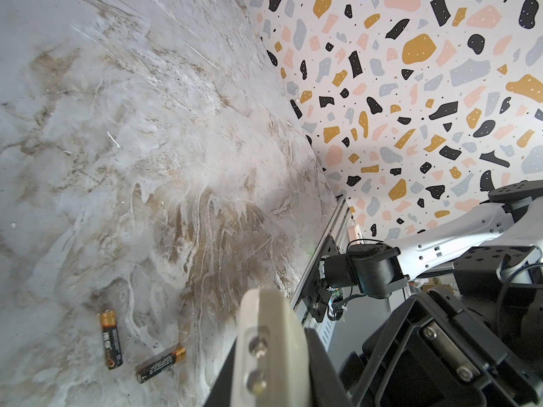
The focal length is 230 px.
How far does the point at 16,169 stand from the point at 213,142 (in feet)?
0.708

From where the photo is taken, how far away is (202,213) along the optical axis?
30.1 cm

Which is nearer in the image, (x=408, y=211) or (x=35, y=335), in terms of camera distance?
(x=35, y=335)

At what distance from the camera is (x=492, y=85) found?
0.514 meters

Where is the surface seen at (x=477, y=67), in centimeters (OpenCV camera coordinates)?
(45.7, -28.1, 51.4)

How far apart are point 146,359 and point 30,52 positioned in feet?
0.924

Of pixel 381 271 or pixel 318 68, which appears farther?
pixel 318 68

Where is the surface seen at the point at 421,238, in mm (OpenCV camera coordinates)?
(260, 58, 389)

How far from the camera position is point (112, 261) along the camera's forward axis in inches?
8.31

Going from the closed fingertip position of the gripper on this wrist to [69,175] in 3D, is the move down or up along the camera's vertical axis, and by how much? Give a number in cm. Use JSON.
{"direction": "up", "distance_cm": 7.8}

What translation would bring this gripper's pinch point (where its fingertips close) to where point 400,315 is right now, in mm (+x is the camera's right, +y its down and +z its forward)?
(79, 9, 44)

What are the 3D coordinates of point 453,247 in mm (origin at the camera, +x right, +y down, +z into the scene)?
(305, 69, 374)

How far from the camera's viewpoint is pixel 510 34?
1.567 feet

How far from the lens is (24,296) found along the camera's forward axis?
0.538ft

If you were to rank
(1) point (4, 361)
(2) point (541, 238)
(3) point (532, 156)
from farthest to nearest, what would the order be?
(3) point (532, 156) > (2) point (541, 238) > (1) point (4, 361)

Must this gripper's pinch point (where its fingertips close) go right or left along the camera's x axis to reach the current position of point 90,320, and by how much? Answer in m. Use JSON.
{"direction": "left", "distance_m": 0.149}

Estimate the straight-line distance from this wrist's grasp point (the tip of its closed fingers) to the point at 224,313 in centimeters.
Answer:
21.2

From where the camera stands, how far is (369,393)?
0.109m

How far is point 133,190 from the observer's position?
244 millimetres

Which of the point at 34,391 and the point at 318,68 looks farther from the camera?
the point at 318,68

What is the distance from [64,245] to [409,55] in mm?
714

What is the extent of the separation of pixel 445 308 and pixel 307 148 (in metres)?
0.530

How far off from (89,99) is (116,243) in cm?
14.2

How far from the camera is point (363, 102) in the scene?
625 millimetres

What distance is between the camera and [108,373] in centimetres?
18.4

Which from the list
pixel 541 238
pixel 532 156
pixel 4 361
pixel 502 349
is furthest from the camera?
pixel 532 156

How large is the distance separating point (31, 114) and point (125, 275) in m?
0.151
